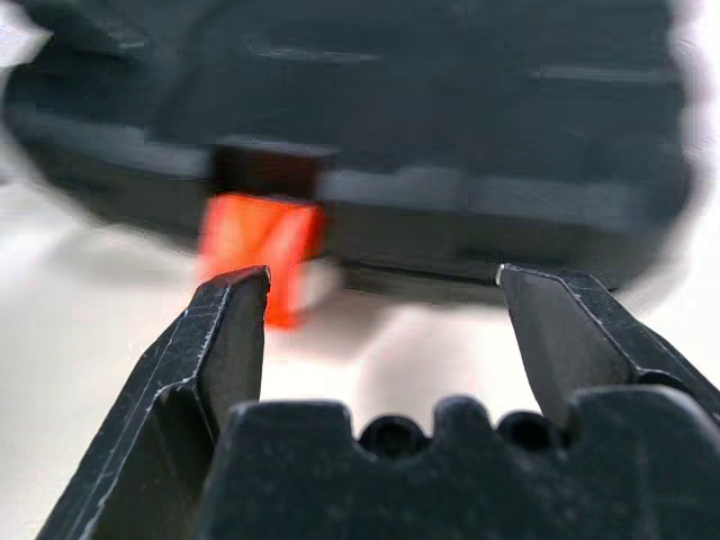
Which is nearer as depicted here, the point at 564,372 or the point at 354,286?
the point at 564,372

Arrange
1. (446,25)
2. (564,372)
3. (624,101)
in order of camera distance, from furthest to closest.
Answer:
(446,25)
(624,101)
(564,372)

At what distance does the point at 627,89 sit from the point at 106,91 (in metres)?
0.174

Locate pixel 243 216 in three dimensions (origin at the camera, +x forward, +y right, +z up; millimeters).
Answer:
(137, -34, 16)

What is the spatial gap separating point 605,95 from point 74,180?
0.189 m

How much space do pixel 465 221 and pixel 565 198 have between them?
0.087 ft

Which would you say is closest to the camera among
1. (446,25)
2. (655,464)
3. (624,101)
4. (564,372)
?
(655,464)

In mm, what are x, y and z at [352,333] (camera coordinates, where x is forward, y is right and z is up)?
(159, -1, -23)

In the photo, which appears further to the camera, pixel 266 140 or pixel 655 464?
pixel 266 140

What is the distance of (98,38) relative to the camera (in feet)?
0.528

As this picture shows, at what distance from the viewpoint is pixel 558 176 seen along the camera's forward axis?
120mm

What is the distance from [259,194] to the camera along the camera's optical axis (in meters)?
0.144

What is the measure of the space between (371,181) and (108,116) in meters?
0.095

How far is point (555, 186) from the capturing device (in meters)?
0.118

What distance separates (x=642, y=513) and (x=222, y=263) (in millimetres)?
117

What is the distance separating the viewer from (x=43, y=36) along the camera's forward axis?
16.6 centimetres

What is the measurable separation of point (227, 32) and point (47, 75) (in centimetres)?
6.8

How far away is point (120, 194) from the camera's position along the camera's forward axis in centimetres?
16.2

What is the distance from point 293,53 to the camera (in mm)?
158

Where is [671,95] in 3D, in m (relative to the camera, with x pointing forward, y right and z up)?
(0.136, 0.099, 0.054)

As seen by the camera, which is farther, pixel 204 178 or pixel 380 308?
pixel 380 308

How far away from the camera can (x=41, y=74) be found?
162 mm

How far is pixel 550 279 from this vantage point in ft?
0.288
